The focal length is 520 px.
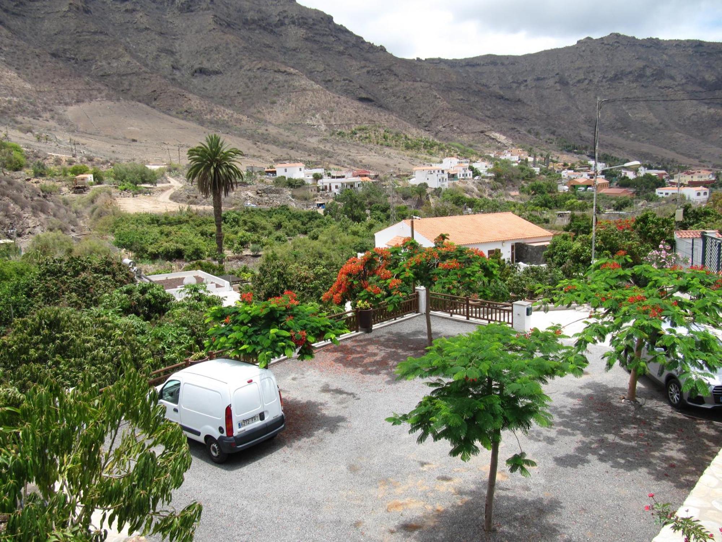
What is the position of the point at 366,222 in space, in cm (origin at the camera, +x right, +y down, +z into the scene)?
(66, -567, 6156)

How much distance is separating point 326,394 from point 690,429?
22.6 ft

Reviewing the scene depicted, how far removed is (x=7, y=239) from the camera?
3712cm

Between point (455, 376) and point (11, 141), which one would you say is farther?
point (11, 141)

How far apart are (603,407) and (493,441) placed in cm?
553

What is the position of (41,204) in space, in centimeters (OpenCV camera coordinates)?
(-2742, -572, 4491)

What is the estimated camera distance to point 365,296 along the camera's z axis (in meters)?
13.4

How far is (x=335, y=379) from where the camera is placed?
482 inches

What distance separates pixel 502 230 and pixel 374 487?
3231 cm

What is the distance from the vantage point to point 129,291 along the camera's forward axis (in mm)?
18625

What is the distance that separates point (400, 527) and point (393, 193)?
73.9 metres

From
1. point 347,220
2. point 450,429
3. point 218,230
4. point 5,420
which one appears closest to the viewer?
point 5,420

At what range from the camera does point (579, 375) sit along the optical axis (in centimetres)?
765

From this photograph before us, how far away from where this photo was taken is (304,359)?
10.1 metres

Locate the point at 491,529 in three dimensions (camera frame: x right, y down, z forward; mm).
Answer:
(1645, 3257, 6594)

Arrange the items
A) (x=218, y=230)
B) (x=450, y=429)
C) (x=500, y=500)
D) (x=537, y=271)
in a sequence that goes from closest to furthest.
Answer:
(x=450, y=429) < (x=500, y=500) < (x=537, y=271) < (x=218, y=230)

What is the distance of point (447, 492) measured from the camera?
24.7ft

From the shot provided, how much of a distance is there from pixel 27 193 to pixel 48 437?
5073 centimetres

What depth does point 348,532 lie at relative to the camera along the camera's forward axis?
672 centimetres

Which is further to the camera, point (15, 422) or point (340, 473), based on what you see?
point (340, 473)

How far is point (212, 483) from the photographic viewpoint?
315 inches

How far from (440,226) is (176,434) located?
3331 centimetres

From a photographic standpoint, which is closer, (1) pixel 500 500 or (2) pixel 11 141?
(1) pixel 500 500
